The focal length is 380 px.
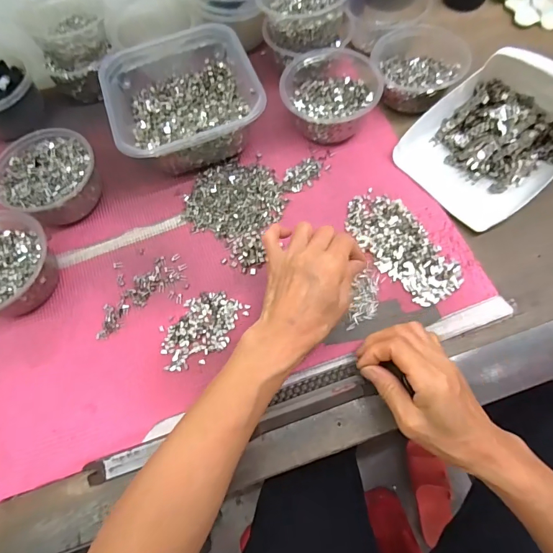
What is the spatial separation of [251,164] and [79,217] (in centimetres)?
21.5

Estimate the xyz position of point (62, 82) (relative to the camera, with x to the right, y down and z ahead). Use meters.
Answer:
(-0.289, -0.262, 0.517)

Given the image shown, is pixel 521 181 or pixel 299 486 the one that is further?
pixel 299 486

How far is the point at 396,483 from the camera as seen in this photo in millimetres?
959

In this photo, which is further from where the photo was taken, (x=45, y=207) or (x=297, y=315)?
(x=45, y=207)

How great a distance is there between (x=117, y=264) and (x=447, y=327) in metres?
0.363

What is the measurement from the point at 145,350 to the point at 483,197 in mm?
410

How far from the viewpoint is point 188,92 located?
0.504 metres

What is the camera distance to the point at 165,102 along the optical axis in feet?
1.652

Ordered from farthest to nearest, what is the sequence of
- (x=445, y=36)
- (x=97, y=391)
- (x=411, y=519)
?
1. (x=411, y=519)
2. (x=445, y=36)
3. (x=97, y=391)

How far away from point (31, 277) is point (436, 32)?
1.817 feet

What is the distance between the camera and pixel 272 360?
0.305 m

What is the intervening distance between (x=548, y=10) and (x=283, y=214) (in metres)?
0.504

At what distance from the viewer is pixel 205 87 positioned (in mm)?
505

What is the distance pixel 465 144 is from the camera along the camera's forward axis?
450 mm

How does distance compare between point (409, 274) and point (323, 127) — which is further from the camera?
point (323, 127)

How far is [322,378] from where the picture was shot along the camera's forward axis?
1.189ft

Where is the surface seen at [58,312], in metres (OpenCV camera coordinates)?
(-0.239, 0.039, 0.420)

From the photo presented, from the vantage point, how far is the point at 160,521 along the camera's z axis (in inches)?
10.32

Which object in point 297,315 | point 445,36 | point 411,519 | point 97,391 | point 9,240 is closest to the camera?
point 297,315

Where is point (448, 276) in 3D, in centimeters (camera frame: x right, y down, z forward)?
(17.9, 0.0, 39.7)

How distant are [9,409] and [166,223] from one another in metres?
0.248

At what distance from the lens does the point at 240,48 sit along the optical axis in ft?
1.469
